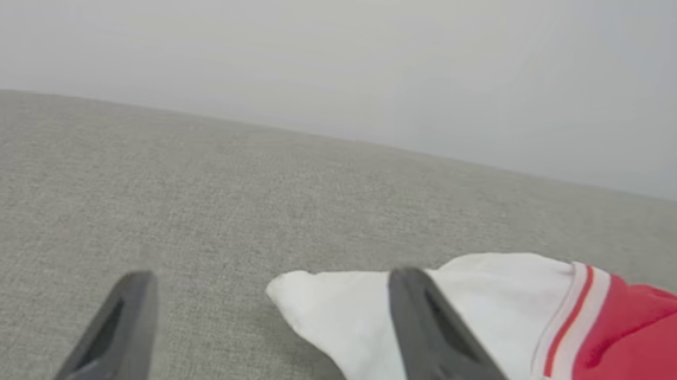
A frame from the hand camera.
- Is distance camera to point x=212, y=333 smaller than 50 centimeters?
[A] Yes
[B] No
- A
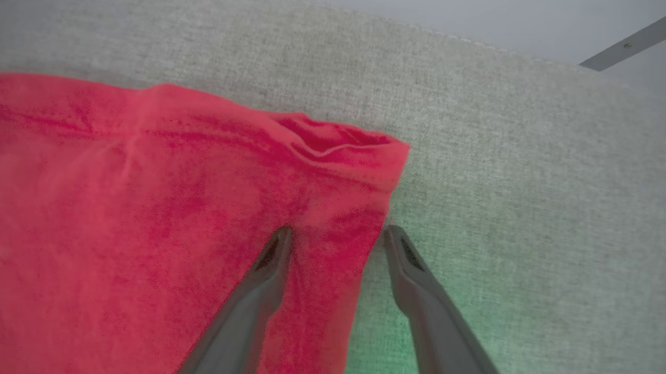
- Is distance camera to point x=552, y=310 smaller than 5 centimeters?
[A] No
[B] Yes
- A
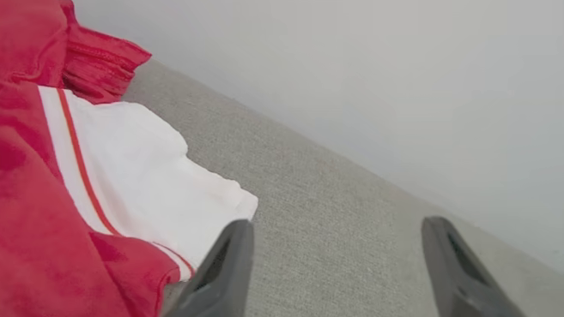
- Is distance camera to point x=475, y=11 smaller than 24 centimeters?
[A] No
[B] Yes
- A
